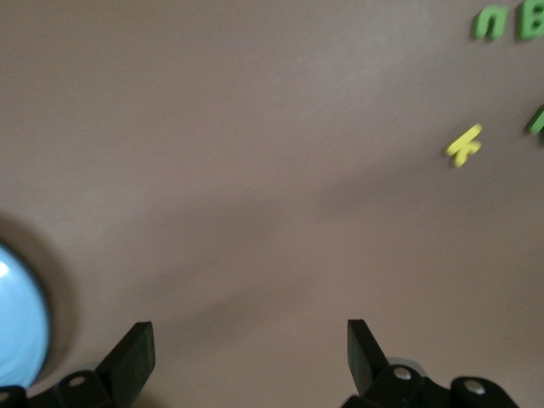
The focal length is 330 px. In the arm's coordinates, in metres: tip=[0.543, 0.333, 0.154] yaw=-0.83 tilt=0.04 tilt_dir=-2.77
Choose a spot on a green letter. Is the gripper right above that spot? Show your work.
Green letter: at (490, 23)
Where the gripper would land: (263, 241)
Error right in the image ≈ 0.208 m
Error up in the image ≈ 0.198 m
Image right, in the arm's axes = (cos(yaw), sin(yaw)) = (cos(-0.83), sin(-0.83)) = (0.675, -0.738)
Image up, in the arm's axes = (-sin(yaw), cos(yaw)) = (0.738, 0.675)
Move = error right × image right + error up × image up = 0.208 × (0.675, -0.738) + 0.198 × (0.738, 0.675) = (0.287, -0.020) m
New position = tip + move = (0.543, 0.333) + (0.287, -0.020) = (0.830, 0.313) m
Length of the move = √(0.287² + (-0.020)²) = 0.288 m
Lined up (within 0.02 m)? 0.288 ≥ 0.02, so no
